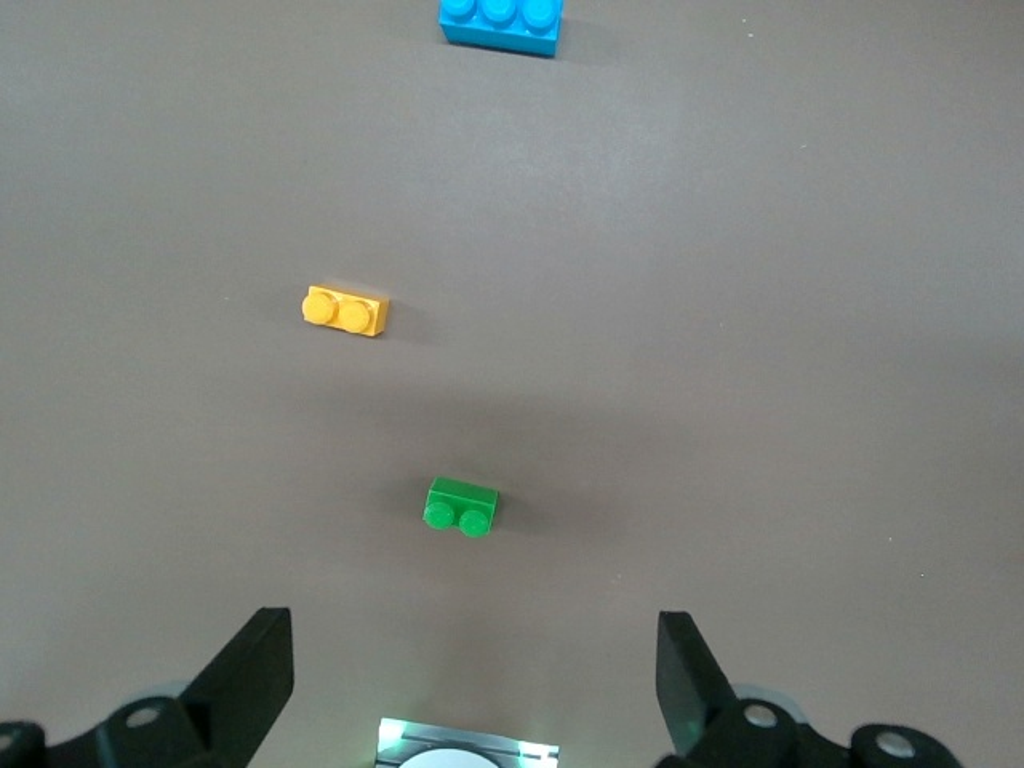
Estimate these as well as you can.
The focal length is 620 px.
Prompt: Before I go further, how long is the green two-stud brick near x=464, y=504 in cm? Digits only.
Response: 6.1

